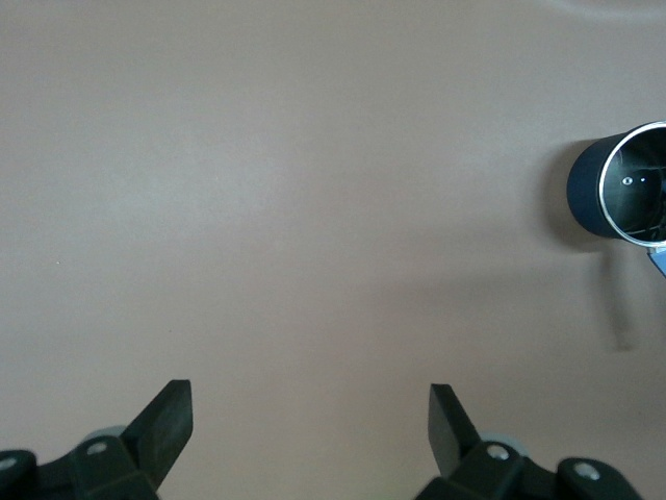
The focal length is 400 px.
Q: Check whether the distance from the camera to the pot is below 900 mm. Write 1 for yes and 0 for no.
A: 1
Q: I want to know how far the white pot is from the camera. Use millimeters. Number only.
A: not in this picture
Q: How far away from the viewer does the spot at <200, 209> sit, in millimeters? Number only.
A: 631
